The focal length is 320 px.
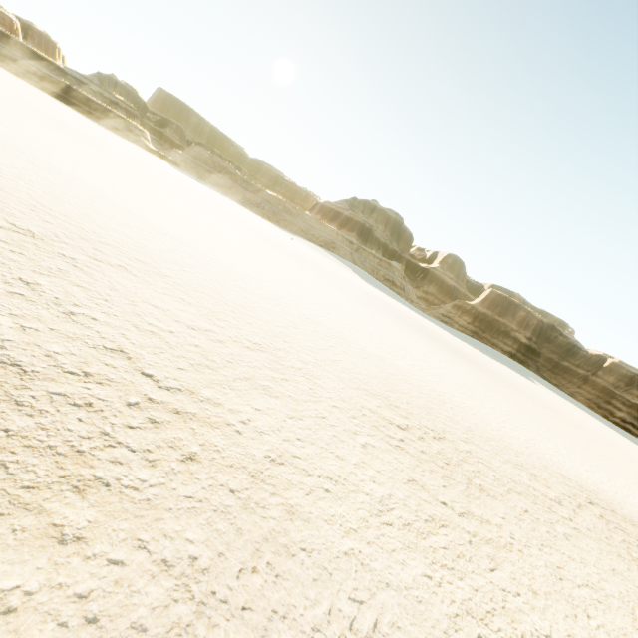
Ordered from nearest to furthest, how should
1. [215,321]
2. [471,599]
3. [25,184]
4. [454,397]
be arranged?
[471,599], [215,321], [25,184], [454,397]

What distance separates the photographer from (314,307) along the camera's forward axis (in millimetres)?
11102

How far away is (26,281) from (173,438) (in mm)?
2585

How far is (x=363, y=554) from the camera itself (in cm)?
254

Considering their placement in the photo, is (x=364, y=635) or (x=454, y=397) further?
(x=454, y=397)

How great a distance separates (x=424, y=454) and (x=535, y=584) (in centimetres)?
182

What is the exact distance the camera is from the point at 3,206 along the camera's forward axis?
194 inches

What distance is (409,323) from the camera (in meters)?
28.3

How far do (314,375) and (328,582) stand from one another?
3.37 meters

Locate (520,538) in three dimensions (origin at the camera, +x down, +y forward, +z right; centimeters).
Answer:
(283, 411, 260)

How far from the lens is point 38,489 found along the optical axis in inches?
69.4

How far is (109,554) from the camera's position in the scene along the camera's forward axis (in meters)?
1.67

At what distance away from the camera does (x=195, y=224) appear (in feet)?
45.8

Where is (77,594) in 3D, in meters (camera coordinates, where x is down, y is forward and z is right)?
(1.27, 1.47, -1.11)

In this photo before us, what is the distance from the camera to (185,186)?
121 feet

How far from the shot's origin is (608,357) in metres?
75.3

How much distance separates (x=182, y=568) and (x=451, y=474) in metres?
4.14

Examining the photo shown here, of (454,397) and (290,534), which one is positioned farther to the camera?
(454,397)

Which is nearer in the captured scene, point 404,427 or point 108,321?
point 108,321

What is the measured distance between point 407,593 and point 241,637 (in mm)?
1399

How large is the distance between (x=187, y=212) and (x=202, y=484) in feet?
54.1

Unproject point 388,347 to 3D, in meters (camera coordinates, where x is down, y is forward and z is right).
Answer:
(1.04, 11.69, 2.54)

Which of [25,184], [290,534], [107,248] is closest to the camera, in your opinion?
[290,534]
